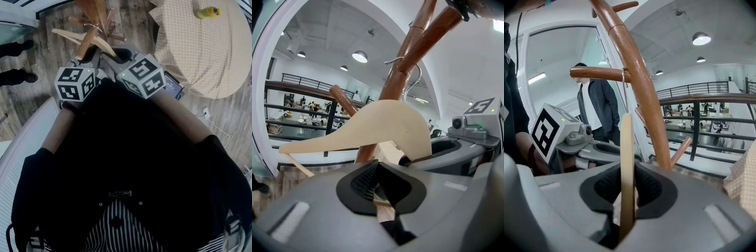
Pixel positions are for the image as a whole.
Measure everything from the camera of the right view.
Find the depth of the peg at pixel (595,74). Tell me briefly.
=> About 8.6 cm.
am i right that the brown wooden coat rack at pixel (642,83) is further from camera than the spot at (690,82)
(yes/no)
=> no
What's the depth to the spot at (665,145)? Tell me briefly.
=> The camera is 14.0 cm from the spot at (665,145).
